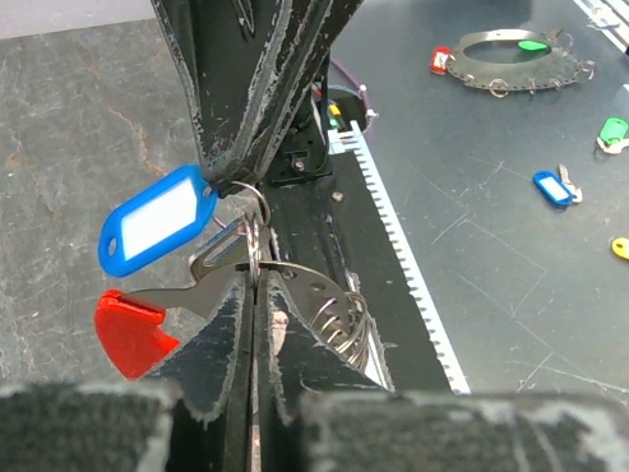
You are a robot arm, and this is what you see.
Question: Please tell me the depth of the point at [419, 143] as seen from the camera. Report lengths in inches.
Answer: 24.9 in

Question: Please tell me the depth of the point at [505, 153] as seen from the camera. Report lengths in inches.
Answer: 24.7 in

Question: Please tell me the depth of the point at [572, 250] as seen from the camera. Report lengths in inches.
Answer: 21.7 in

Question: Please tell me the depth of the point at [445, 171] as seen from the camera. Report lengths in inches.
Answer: 23.9 in

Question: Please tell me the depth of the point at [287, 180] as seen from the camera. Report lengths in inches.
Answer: 23.0 in

